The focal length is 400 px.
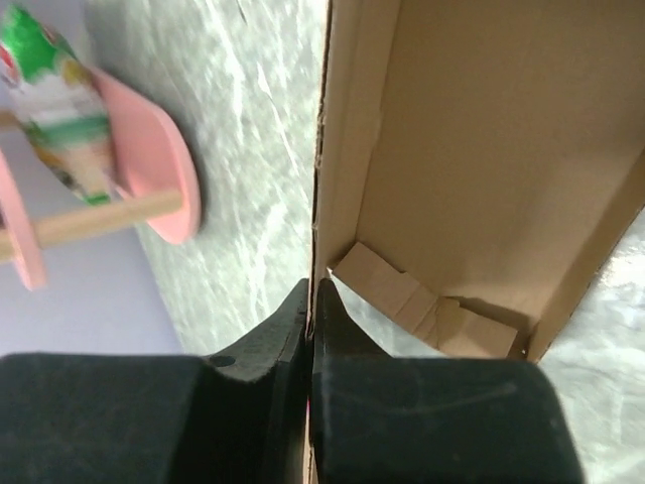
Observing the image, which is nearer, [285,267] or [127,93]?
[285,267]

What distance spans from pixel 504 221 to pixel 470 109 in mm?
65

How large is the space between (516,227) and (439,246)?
47mm

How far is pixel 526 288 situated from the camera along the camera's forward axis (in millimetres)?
226

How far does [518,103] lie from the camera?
19.3 cm

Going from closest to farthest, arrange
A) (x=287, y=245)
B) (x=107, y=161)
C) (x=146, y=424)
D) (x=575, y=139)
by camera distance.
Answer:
(x=146, y=424) → (x=575, y=139) → (x=287, y=245) → (x=107, y=161)

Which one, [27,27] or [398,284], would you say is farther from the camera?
[27,27]

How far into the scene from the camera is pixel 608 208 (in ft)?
0.612

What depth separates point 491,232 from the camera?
228 millimetres

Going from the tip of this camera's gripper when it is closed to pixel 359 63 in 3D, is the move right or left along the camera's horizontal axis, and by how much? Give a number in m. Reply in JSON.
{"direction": "right", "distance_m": 0.020}

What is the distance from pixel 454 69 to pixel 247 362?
0.603ft

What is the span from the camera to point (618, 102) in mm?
171

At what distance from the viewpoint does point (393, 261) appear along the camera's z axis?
26.9 centimetres

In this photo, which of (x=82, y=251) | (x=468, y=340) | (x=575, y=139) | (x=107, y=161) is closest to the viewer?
(x=575, y=139)

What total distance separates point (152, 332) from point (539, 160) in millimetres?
743

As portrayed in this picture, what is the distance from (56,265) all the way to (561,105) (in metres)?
0.768

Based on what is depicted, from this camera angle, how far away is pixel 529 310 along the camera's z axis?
228 mm

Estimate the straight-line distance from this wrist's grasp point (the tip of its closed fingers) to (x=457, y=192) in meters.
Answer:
0.122

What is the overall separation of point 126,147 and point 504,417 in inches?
24.61

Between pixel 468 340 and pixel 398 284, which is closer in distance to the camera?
pixel 468 340

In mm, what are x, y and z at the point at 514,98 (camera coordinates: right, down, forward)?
(91, -69, 193)

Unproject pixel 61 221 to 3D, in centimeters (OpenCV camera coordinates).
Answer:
(-26.3, -1.8, 38.5)

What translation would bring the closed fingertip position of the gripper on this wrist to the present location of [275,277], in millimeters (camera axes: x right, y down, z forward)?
(-53, 22, 275)

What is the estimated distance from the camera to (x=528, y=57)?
0.183m

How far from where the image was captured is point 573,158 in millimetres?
189

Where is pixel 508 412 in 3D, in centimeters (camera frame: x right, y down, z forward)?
(1.4, 1.4, 3.1)

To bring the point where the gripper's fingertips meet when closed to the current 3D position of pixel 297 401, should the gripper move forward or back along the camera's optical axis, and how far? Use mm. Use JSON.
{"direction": "back", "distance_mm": 52}
